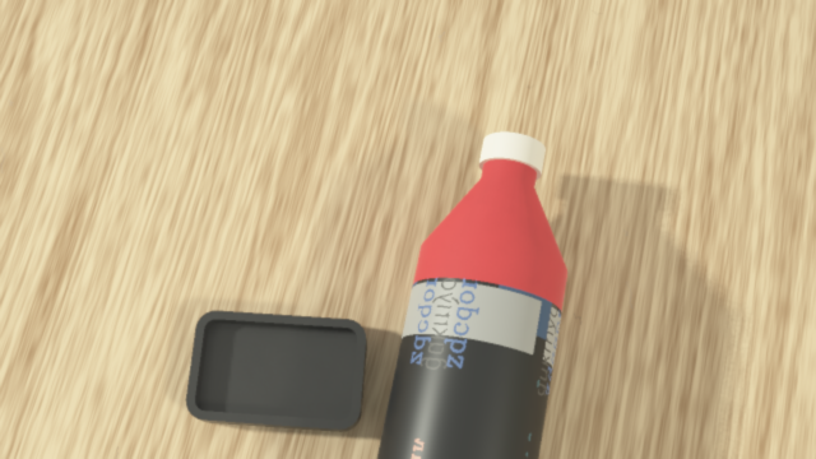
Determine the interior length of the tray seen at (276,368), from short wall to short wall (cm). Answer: around 7.3cm
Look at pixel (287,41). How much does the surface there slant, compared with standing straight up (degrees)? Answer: around 90°
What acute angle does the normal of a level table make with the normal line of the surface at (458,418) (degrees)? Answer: around 6°
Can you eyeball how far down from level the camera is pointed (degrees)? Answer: around 73°
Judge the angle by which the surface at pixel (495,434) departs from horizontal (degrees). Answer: around 21°
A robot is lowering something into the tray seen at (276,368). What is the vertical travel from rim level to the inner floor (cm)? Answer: around 0.9cm
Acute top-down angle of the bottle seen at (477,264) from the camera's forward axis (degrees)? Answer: around 13°
